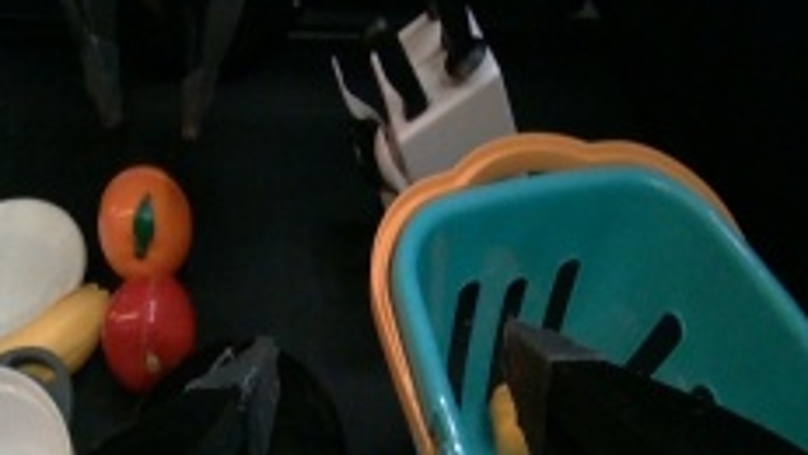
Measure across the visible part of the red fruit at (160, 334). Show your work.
Physical size ~ 5.1 cm
Edges: (103, 334), (194, 334)
Size in the image = 194 - 103 = 91 px
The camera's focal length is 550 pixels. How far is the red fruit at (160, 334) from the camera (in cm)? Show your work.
Distance from the camera = focal length * physical size / size in the image = 550 * 5.1 / 91 = 30.8 cm
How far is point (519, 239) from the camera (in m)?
0.290
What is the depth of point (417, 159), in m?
0.323
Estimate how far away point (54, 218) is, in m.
0.385
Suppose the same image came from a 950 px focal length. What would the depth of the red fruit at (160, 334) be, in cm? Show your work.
Distance from the camera = focal length * physical size / size in the image = 950 * 5.1 / 91 = 53.2 cm
